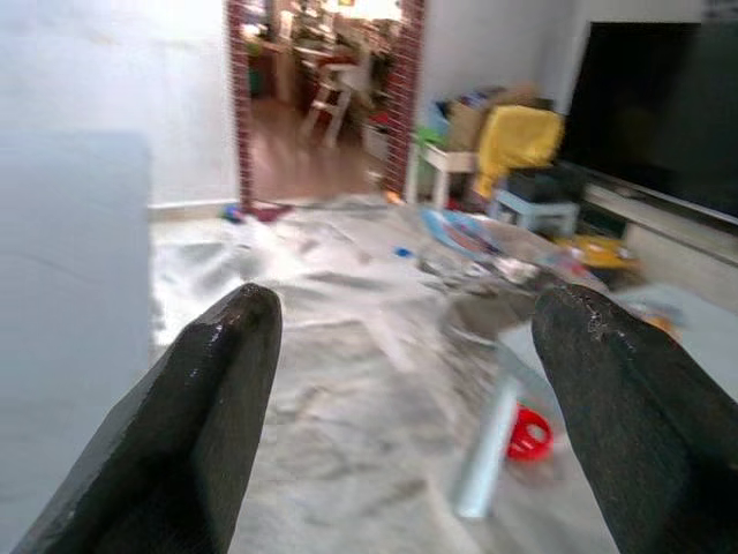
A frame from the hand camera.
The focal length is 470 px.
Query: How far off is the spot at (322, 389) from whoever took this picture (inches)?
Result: 49.8
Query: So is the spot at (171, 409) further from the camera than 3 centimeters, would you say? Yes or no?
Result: Yes
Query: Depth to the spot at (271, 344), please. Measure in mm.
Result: 94
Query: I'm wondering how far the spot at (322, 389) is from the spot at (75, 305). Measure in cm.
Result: 96.9
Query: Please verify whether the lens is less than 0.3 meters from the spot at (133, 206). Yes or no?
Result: No
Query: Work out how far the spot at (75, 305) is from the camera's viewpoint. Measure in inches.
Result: 13.6
